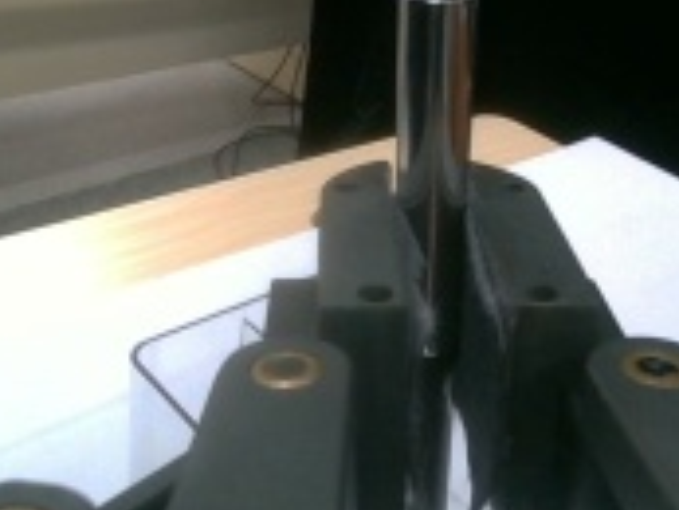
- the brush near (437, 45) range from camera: 8.6 cm
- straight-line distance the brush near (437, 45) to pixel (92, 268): 42.2 cm
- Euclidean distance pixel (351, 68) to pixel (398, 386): 148.6 cm
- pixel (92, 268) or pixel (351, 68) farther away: Pixel (351, 68)
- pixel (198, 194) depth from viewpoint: 56.2 cm
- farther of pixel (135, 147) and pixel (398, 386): Pixel (135, 147)
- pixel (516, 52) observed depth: 149.6 cm
